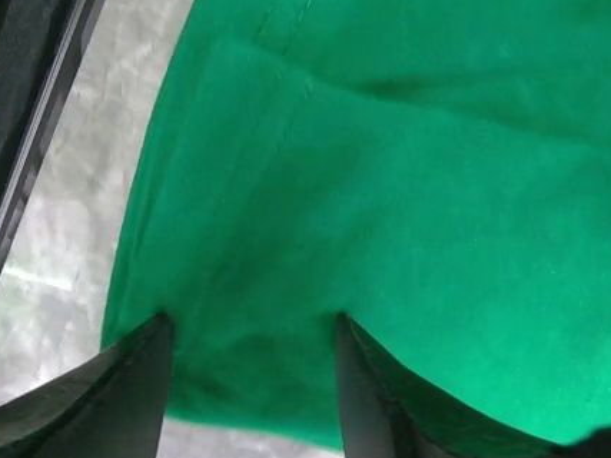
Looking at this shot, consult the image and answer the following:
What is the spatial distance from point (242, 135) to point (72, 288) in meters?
0.07

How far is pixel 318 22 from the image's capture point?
113mm

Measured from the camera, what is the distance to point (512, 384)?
153 mm

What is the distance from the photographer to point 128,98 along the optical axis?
0.398ft

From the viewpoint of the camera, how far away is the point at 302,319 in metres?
0.14

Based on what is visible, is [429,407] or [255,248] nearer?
[429,407]

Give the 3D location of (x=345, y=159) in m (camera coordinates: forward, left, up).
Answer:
(0.125, -0.009, 0.015)

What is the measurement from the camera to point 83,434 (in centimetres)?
7.8

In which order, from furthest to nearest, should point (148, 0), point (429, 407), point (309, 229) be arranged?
point (309, 229), point (148, 0), point (429, 407)

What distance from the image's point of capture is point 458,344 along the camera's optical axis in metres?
0.15

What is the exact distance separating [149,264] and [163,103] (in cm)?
4.0

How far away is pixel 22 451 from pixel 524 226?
0.368 feet

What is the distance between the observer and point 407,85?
11.8 centimetres

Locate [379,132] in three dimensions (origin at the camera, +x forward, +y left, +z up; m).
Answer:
(0.122, -0.016, 0.020)

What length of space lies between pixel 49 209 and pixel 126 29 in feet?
0.16

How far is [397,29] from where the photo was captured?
11.3 centimetres

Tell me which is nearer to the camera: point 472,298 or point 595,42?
point 595,42

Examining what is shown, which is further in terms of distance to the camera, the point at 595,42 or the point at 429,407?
the point at 595,42

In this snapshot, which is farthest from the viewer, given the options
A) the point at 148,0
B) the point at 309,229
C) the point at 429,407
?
the point at 309,229

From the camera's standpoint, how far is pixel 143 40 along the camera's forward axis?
11.6 cm

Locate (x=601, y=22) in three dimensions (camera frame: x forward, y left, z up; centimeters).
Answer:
(11.1, -5.6, 3.9)

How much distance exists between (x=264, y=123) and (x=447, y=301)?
63mm

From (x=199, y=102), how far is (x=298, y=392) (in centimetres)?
8.5
